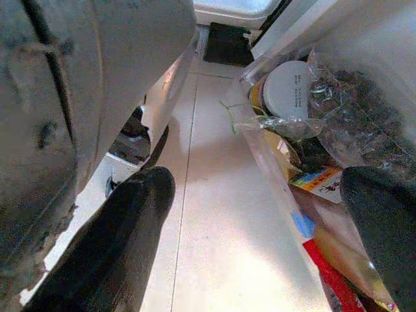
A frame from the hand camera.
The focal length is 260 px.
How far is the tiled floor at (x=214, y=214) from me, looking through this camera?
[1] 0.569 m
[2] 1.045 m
1
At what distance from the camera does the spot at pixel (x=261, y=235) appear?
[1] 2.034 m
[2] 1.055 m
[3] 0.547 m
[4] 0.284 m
3
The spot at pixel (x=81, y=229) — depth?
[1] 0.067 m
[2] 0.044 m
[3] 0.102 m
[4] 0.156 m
1
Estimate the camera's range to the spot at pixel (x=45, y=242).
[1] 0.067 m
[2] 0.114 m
1
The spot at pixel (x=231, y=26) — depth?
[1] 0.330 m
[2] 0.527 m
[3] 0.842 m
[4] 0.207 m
2
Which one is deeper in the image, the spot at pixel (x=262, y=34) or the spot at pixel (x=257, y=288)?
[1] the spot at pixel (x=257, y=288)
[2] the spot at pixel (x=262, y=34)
1
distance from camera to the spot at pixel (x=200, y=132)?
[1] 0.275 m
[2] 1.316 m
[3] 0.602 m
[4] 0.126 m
3
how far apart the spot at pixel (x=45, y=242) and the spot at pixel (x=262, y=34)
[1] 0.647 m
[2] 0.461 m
2
